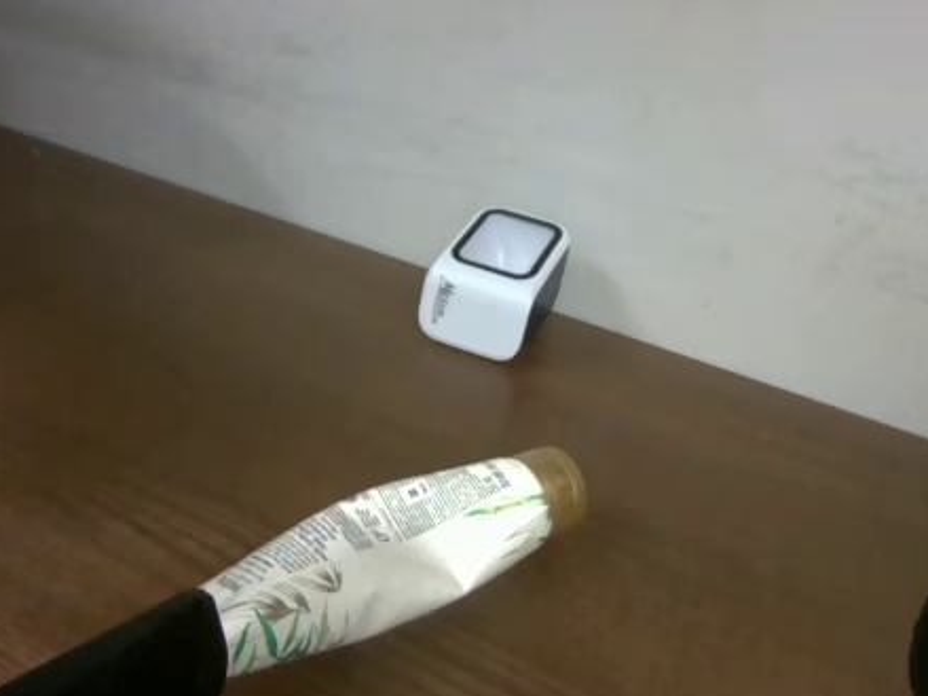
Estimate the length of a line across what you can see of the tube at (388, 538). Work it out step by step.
Physical size ~ 6.0 cm
Opposite edges: (368, 491), (421, 614)
Size in pixels = sqrt((421 - 368)**2 + (614 - 491)**2) = 134 px
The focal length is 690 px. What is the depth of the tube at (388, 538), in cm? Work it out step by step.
Depth = focal length * physical size / size in pixels = 690 * 6.0 / 134 = 30.9 cm
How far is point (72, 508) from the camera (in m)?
0.33
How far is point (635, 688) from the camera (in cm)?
30.4
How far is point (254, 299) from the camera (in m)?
0.57
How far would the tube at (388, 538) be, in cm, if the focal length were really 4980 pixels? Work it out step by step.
Depth = focal length * physical size / size in pixels = 4980 * 6.0 / 134 = 223.0 cm
